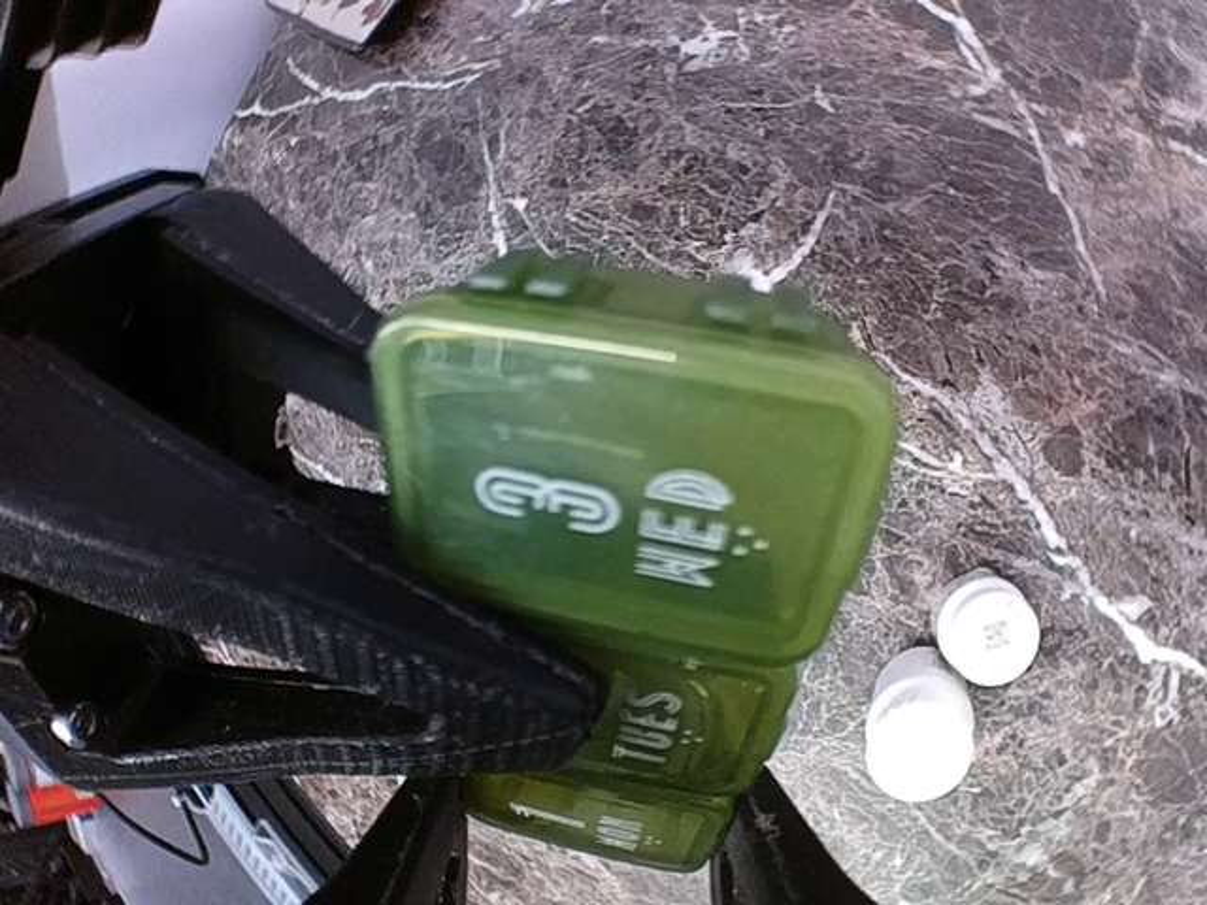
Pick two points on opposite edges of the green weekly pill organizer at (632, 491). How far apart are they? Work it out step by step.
Real span ≈ 3.9 cm
Edge pixels: (397, 532), (846, 593)
Span in the image = √((846 − 397)² + (593 − 532)²) = 453 px
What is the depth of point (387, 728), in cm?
6.4
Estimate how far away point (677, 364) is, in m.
0.042
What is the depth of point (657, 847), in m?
0.081
